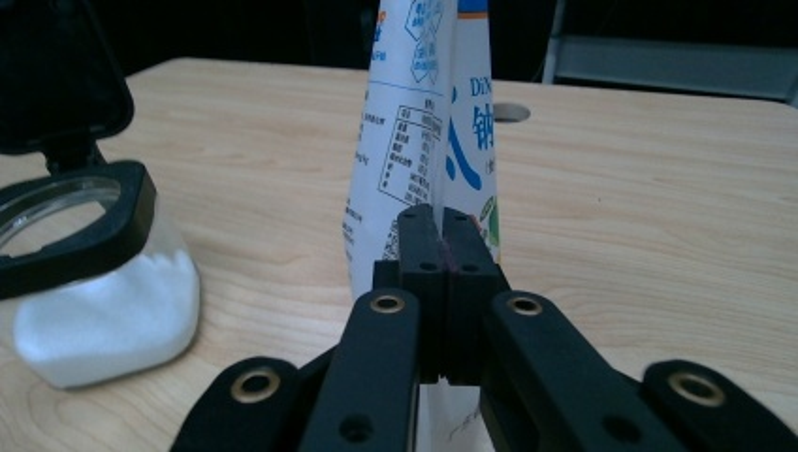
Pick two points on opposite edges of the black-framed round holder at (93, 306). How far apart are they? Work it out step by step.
Real span ≈ 16.8 cm
Edge pixels: (99, 32), (99, 381)
Apparent span = 381 − 32 = 349 px
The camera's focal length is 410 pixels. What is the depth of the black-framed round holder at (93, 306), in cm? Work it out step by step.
Depth = focal length × real span ÷ apparent span = 410 × 16.8 ÷ 349 = 19.7 cm
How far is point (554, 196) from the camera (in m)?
0.292
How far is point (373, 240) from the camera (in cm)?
13.5
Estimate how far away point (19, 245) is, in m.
0.184
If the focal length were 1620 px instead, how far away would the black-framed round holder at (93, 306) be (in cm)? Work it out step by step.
Depth = focal length × real span ÷ apparent span = 1620 × 16.8 ÷ 349 = 78.0 cm
